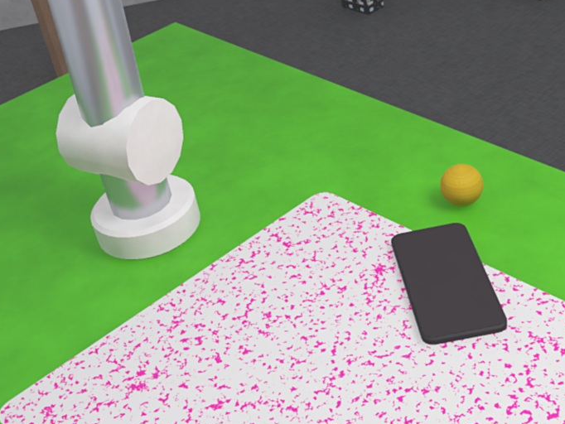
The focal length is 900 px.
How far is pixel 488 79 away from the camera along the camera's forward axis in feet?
8.473

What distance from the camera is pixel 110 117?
0.807 metres

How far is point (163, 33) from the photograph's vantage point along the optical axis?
1.320m

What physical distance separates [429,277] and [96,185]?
415 millimetres

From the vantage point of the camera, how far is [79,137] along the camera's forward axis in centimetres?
82.4

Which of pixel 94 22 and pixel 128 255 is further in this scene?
pixel 128 255

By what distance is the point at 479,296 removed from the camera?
74.0cm

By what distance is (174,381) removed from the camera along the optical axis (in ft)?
2.402

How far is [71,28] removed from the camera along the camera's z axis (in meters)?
0.764

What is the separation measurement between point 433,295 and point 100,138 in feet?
1.067

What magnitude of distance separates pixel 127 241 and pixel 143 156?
0.090m

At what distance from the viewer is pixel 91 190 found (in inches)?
39.25

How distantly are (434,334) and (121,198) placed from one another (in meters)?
0.328

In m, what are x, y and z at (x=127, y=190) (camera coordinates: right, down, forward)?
(-0.146, -0.020, 0.851)

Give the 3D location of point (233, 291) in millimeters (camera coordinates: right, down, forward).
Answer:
(-44, 71, 812)

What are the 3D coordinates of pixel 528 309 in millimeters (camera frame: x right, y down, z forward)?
(198, 78, 730)

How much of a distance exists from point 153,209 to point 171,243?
37mm

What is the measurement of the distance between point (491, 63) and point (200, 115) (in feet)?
5.729

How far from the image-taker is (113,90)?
795 mm
